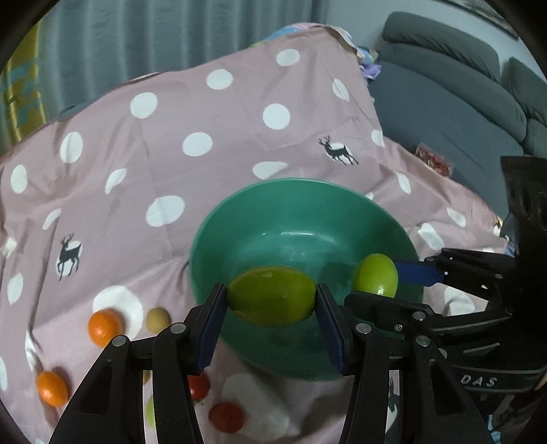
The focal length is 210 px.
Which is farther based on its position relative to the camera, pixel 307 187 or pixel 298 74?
pixel 298 74

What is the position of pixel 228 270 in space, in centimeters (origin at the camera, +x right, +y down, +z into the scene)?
(-4.6, 4.0, 22.1)

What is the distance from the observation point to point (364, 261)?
0.133 metres

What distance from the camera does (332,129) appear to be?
468mm

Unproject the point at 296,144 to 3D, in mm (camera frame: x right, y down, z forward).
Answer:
(59, -210, 464)

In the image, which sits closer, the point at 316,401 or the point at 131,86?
the point at 316,401

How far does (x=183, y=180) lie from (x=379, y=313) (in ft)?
1.196

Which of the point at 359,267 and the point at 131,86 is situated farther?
the point at 131,86

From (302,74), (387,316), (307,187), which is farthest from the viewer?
(302,74)

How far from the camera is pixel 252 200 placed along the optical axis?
0.227 metres

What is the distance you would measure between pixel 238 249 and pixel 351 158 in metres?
0.376

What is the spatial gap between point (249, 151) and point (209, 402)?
434 millimetres

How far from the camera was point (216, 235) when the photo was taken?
19.9 centimetres

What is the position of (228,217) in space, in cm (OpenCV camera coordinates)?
(-4.4, -1.6, 21.1)

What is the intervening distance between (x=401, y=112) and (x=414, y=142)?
119mm

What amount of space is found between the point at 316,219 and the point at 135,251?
0.819 ft

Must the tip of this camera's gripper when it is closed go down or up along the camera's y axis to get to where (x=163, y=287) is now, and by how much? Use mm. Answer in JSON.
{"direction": "down", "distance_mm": 24}

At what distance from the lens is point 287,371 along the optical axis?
110mm

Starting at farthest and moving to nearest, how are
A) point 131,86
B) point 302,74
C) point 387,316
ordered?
1. point 302,74
2. point 131,86
3. point 387,316

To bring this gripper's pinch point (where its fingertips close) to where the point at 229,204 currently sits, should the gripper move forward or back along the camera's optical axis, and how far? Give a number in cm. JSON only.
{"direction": "forward", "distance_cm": 7.6}

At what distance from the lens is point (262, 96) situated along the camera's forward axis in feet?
1.458

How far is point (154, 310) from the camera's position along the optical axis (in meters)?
0.179

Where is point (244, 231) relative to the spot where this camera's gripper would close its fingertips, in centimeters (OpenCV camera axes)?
(-3.0, -3.7, 10.6)

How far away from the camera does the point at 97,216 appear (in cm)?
28.6

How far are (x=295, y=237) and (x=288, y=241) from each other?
1.1 centimetres

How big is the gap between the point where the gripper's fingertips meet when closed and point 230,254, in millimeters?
107

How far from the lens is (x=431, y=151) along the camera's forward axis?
42.5 centimetres
